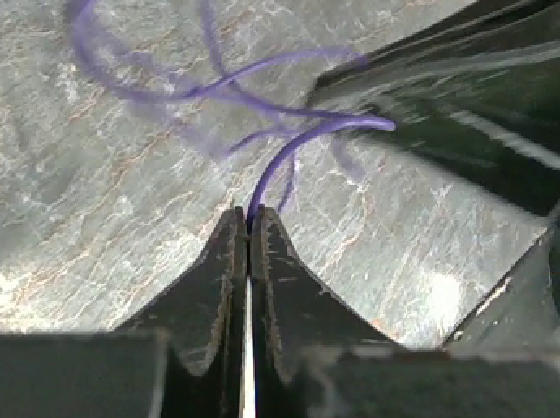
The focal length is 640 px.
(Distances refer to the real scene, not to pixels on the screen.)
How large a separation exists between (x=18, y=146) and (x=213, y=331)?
0.335ft

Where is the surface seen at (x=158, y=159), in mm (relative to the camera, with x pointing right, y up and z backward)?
(-37, 15, -190)

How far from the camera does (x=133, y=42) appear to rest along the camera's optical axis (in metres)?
0.179

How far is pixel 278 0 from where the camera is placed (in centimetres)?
21.8

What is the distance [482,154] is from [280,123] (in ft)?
0.234

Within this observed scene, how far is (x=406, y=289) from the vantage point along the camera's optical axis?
298 mm

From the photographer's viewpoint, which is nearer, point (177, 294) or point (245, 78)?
point (177, 294)

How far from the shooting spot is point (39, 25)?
158 mm

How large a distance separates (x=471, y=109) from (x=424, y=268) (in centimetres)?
14.0

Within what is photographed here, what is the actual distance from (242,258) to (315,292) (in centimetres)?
2.0

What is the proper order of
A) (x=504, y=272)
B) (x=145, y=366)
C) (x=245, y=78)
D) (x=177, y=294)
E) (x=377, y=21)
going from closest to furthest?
1. (x=145, y=366)
2. (x=177, y=294)
3. (x=245, y=78)
4. (x=377, y=21)
5. (x=504, y=272)

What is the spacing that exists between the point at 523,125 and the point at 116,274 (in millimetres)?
124

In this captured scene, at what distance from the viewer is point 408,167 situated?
289 millimetres

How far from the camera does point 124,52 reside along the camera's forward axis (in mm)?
177

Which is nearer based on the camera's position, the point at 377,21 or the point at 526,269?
the point at 377,21

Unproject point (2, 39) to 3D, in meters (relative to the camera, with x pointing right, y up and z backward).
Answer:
(-0.069, 0.042, -0.152)

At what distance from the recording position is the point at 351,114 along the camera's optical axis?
0.630 feet

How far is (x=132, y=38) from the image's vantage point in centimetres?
17.8

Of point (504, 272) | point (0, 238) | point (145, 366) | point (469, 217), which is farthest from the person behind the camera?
point (504, 272)

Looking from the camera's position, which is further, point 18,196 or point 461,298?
point 461,298

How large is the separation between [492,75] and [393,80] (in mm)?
26

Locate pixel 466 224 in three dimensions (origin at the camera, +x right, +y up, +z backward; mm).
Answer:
(96, -7, -335)

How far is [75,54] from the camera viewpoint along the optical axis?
16.6 centimetres
